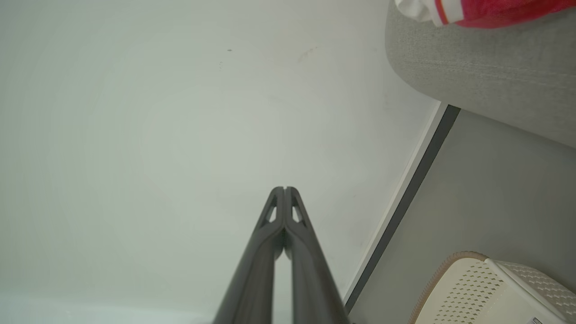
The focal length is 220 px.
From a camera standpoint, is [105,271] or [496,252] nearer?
[496,252]

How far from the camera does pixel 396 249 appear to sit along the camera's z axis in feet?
2.481

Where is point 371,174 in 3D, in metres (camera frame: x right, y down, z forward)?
(0.248, -0.015, 0.639)

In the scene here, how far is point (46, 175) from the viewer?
587 millimetres

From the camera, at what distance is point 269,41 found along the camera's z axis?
1.539ft

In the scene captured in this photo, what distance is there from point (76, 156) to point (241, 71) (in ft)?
1.652

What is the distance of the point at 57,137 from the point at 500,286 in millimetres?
1044

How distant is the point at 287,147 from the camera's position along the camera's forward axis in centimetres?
58.7

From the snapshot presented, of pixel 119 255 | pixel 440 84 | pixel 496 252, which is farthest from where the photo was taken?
pixel 119 255

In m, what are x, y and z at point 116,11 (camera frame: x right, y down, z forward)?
(-0.348, -0.344, 0.425)

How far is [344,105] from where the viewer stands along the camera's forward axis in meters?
0.541

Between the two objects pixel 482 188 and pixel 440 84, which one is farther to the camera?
pixel 482 188

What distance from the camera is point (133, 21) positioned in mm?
437

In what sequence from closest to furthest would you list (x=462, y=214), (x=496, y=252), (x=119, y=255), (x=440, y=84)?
1. (x=440, y=84)
2. (x=496, y=252)
3. (x=462, y=214)
4. (x=119, y=255)

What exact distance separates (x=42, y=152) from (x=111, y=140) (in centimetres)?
20.2

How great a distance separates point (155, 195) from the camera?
64.4 cm

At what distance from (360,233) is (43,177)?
97.4 centimetres

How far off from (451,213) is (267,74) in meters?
0.582

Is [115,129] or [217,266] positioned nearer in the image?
[115,129]

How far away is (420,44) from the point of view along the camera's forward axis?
0.262 m

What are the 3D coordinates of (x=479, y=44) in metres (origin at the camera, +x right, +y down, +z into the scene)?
(0.170, -0.120, 0.183)

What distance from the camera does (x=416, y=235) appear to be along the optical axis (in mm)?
676

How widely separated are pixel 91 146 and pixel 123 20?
32.4 cm
